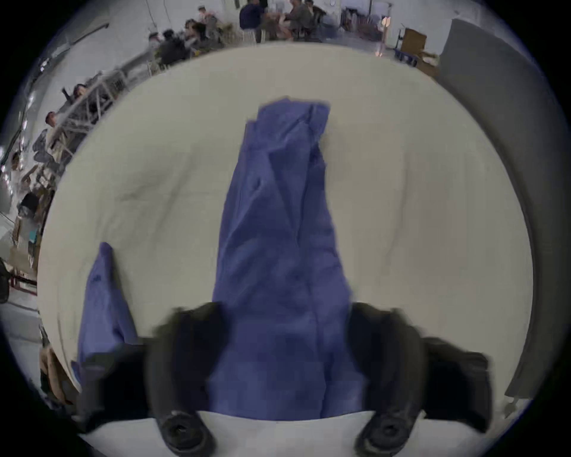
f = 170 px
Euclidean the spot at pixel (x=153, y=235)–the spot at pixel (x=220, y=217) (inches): 3
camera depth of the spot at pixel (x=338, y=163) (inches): 7
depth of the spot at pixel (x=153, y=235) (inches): 6
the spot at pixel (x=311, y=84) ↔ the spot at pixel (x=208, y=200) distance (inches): 11
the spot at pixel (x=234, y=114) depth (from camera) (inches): 8
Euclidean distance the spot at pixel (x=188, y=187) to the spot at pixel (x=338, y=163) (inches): 7
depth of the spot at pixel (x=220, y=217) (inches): 6
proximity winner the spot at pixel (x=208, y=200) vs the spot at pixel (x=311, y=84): spot at pixel (x=208, y=200)
